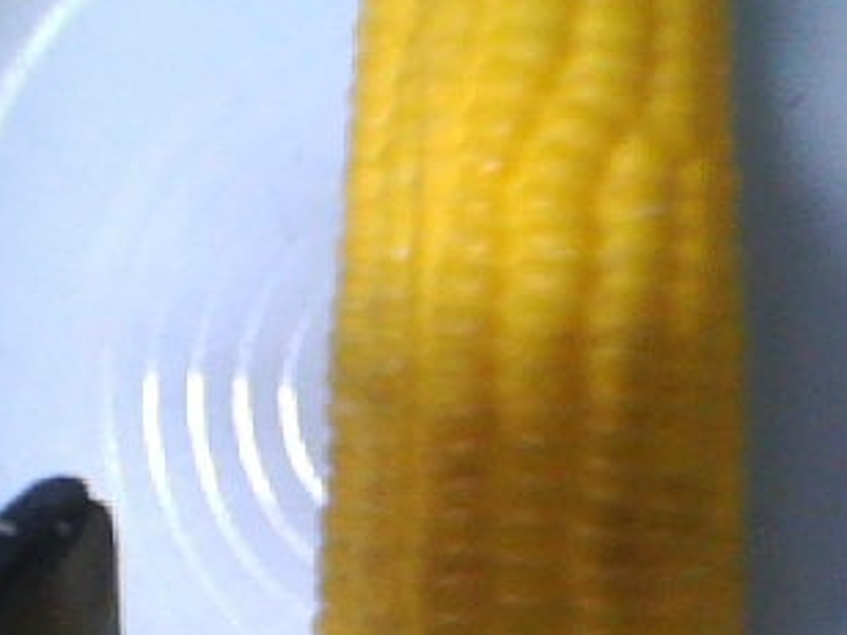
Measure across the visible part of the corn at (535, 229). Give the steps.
Real size ~ 4.2 cm
Endpoints: (346, 225), (737, 235)
Size in the image = sqrt((737 - 346)**2 + (235 - 225)**2) = 391 px
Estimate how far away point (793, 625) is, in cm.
18.1
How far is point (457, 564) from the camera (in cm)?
13.4
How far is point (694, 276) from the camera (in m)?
0.139
